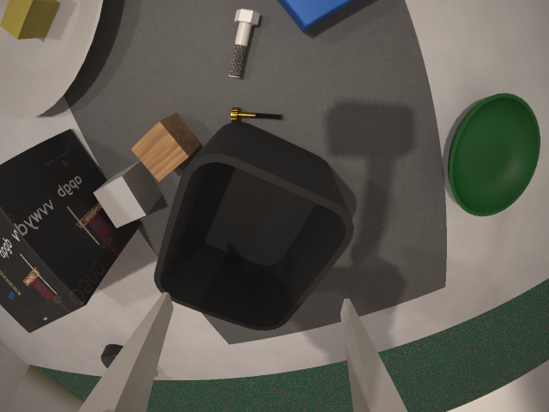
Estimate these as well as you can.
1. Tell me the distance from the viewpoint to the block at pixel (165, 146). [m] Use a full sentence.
Along the camera's viewing axis, the block at pixel (165, 146) is 0.158 m out.
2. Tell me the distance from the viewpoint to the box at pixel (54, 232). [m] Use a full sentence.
Along the camera's viewing axis, the box at pixel (54, 232) is 0.136 m out.
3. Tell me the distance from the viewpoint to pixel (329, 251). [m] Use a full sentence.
Along the camera's viewing axis, pixel (329, 251) is 0.150 m out.
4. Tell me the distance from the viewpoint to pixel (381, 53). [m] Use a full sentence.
Along the camera's viewing axis, pixel (381, 53) is 0.152 m out.
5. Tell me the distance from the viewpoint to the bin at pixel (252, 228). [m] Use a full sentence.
Along the camera's viewing axis, the bin at pixel (252, 228) is 0.216 m out.
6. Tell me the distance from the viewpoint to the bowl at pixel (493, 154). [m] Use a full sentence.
Along the camera's viewing axis, the bowl at pixel (493, 154) is 0.176 m out.
